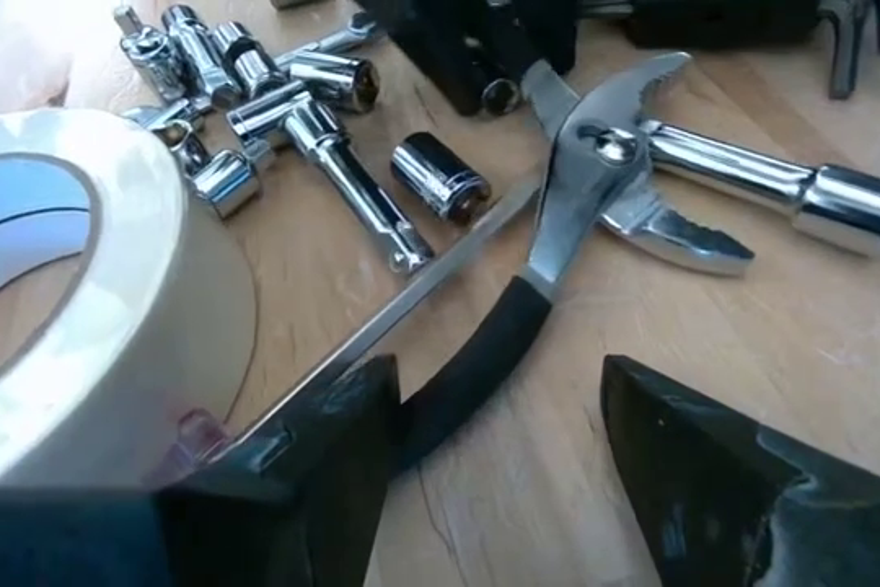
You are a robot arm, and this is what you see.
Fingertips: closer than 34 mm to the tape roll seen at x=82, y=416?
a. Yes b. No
b
